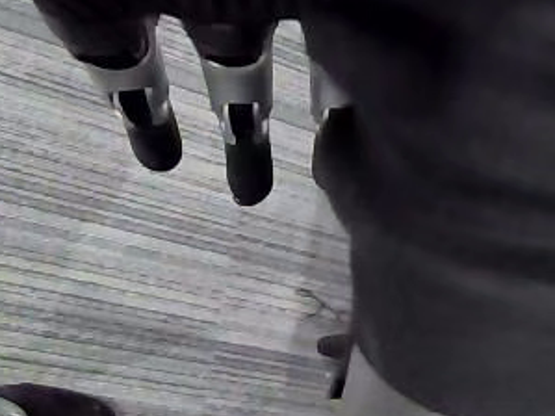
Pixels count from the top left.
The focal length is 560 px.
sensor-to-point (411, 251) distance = 70 mm
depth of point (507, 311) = 65 mm
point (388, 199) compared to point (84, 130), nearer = point (388, 199)
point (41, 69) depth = 593 mm
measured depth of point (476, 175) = 61 mm
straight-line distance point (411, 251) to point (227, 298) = 561 mm
